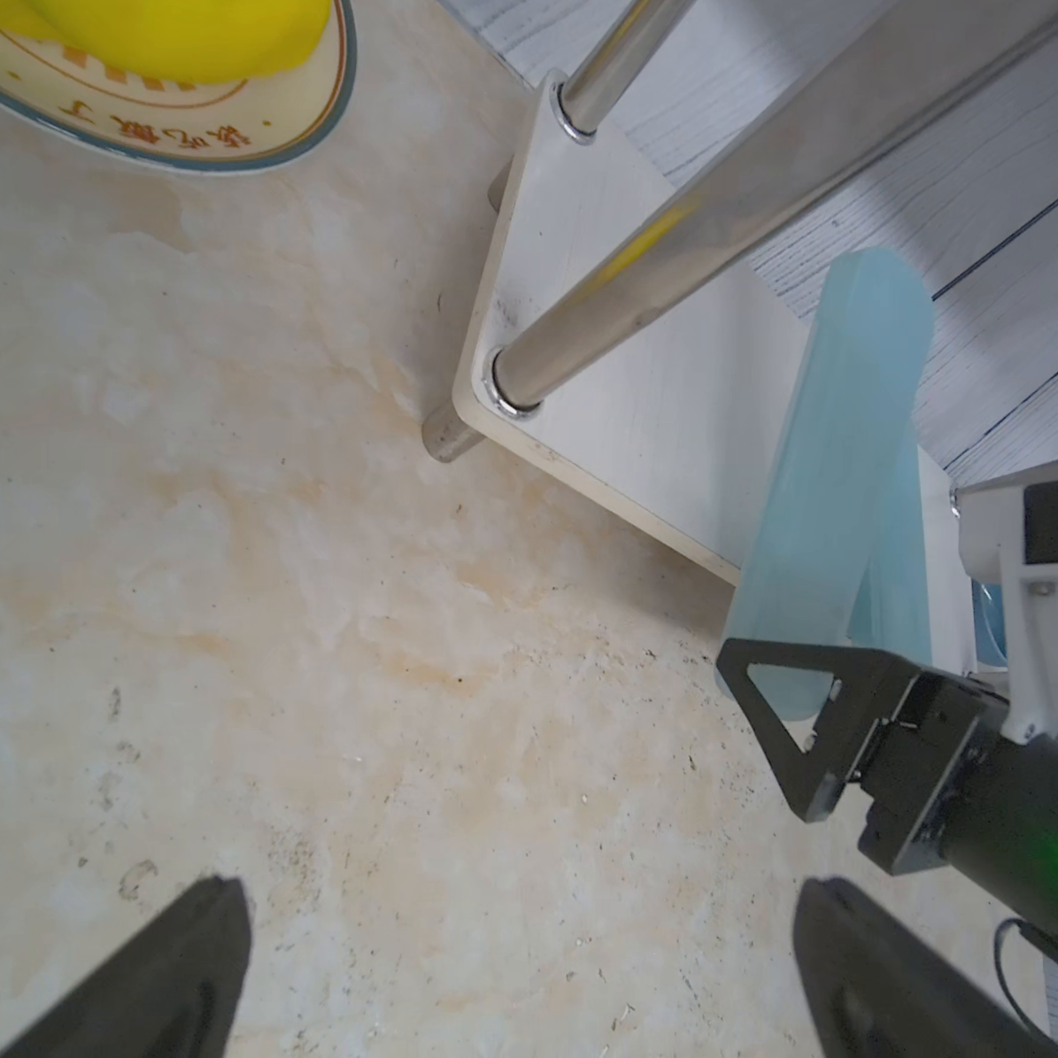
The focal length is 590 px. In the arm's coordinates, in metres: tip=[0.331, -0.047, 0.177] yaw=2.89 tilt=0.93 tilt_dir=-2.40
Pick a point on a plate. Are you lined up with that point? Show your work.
Plate: at (244, 126)
Spot straight below the gripper: (248, 802)
Error right in the picture ≈ -0.034 m
Error up in the picture ≈ 0.260 m
Picture right, in the arm's axes = (cos(yaw), sin(yaw)) = (cos(2.89), sin(2.89)) = (-0.969, 0.249)
Picture up, in the arm's axes = (-sin(yaw), cos(yaw)) = (-0.249, -0.969)
Move = error right × picture right + error up × picture up = -0.034 × (-0.969, 0.249) + 0.260 × (-0.249, -0.969) = (-0.032, -0.260) m
Goal = tip + move = (0.331, -0.047) + (-0.032, -0.260) = (0.299, -0.307) m
Distance to move = √((-0.032)² + (-0.260)²) = 0.262 m
Lined up (within 0.02 m)? 0.262 ≥ 0.02, so no
